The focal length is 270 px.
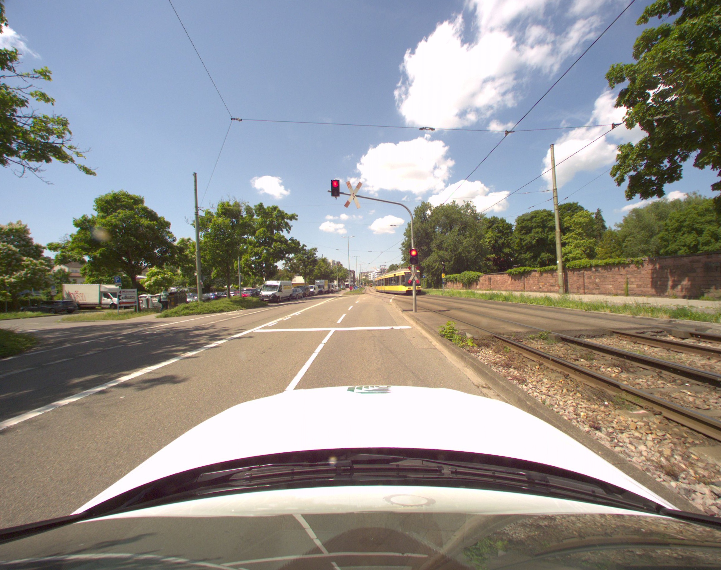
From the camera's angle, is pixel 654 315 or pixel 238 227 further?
pixel 238 227

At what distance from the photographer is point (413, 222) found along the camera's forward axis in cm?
1313

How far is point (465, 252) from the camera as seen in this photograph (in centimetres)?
4883

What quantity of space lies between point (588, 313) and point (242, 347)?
1196cm

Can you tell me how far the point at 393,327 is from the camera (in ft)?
31.0

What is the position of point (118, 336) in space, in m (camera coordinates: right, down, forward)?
(-9.28, 1.98, 10.12)

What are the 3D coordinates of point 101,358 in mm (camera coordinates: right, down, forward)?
(-6194, 1744, 6332)

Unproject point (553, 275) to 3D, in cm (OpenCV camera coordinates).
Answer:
(1467, -61, 2100)

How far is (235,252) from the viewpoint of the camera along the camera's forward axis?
2346 cm

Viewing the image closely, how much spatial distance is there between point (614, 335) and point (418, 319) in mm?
5489

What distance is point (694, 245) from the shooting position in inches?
1851

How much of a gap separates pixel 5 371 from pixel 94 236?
910 inches

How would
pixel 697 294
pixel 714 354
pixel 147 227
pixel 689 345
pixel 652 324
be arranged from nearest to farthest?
pixel 714 354 → pixel 689 345 → pixel 652 324 → pixel 697 294 → pixel 147 227

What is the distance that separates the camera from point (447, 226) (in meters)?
52.5

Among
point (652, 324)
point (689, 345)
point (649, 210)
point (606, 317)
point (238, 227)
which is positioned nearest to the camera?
point (689, 345)

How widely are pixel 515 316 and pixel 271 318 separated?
10870 millimetres

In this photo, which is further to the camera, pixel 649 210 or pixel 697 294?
pixel 649 210

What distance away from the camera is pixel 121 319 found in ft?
59.1

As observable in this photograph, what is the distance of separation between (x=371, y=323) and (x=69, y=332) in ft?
46.4

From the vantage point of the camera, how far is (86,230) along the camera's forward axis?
19.9 m

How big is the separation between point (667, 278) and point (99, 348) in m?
23.1

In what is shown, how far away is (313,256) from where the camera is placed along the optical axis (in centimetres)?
5620

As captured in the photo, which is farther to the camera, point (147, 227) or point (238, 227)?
point (238, 227)
